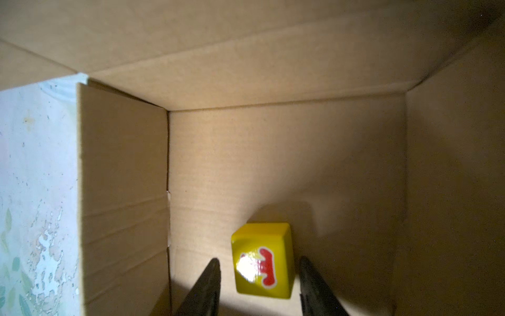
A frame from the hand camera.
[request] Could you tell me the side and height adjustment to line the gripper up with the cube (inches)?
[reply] Slide 0.1 inches to the right and 0.6 inches up.
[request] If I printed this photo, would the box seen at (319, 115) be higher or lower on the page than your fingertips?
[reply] In the photo, the box seen at (319, 115) appears higher than the fingertips.
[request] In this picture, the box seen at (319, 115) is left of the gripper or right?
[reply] Looks like right.
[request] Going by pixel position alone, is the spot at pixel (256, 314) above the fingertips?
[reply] No.
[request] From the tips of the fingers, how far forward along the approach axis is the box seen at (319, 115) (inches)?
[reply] 1.4 inches.
